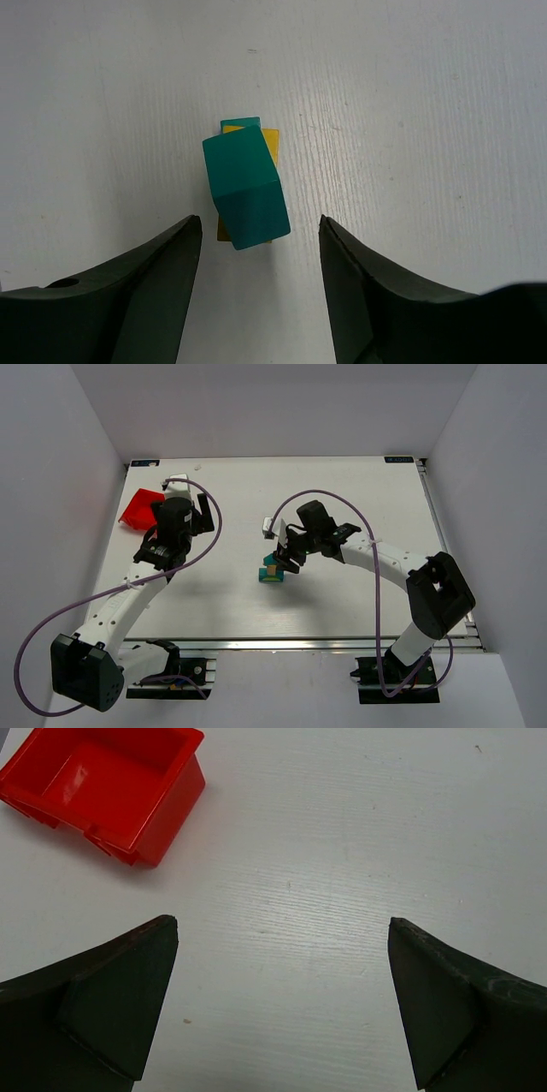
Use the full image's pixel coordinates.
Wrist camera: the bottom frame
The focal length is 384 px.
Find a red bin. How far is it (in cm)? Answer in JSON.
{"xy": [98, 782], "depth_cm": 39.1}
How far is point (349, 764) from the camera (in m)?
0.406
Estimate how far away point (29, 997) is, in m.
0.070
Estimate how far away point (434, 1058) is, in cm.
9.9
